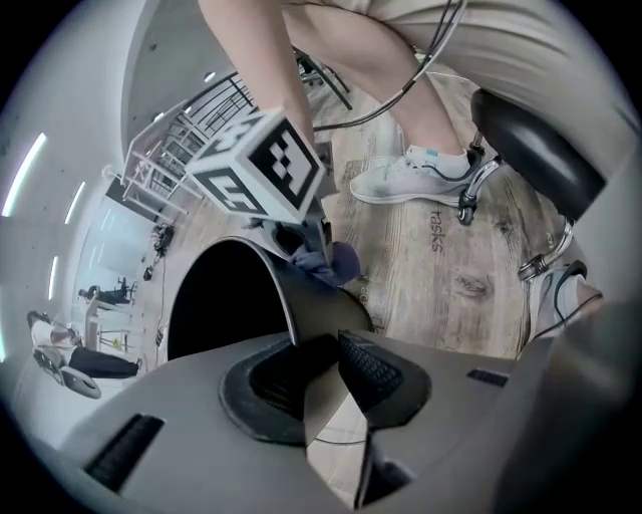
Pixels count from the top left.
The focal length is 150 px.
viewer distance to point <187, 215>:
122.7 centimeters
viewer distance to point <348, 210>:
39.2 centimeters
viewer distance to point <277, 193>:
9.3 centimeters
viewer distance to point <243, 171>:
7.4 centimeters
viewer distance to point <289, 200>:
10.2 centimeters
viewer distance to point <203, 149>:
8.9 centimeters
